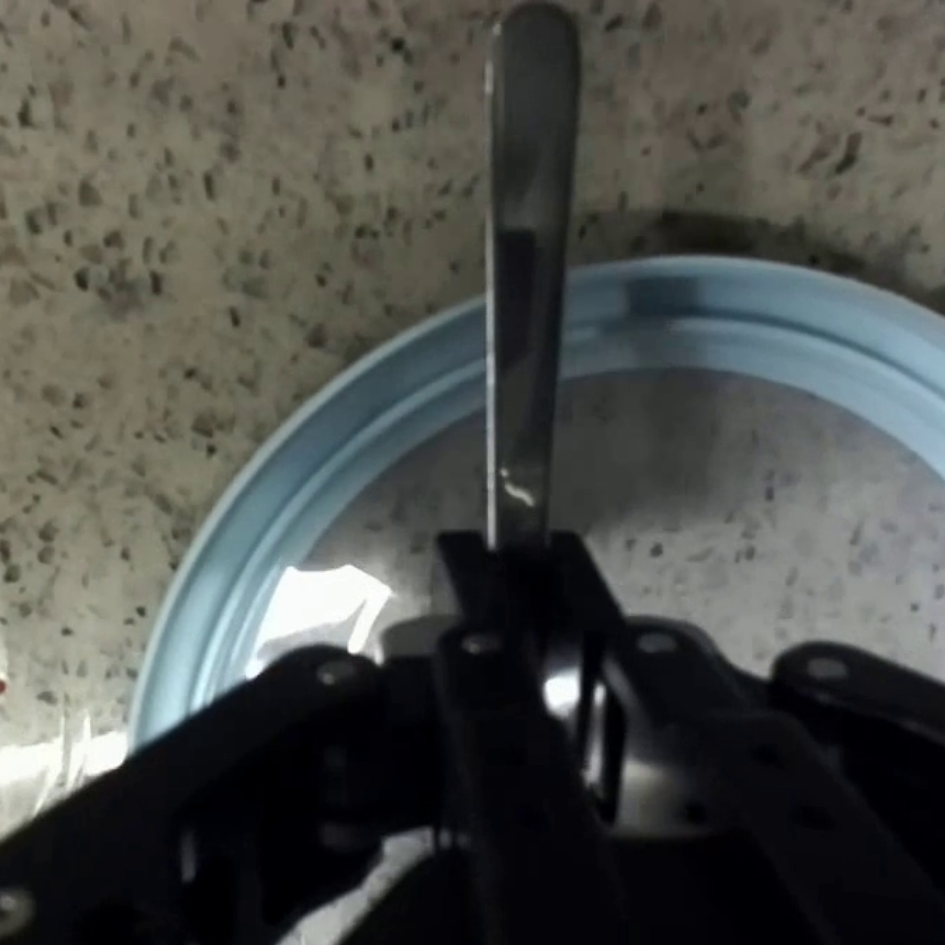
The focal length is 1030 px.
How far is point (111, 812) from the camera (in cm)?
9.7
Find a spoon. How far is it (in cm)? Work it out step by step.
Location: (532, 255)
Endpoints: (488, 274), (564, 274)
Size in the image = 564 - 488 = 76 px
True size ≈ 1.1 cm
Depth = focal length · true size / size in the image = 1030 · 1.1 / 76 = 14.9 cm
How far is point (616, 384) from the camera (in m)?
0.180
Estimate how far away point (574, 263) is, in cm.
17.7
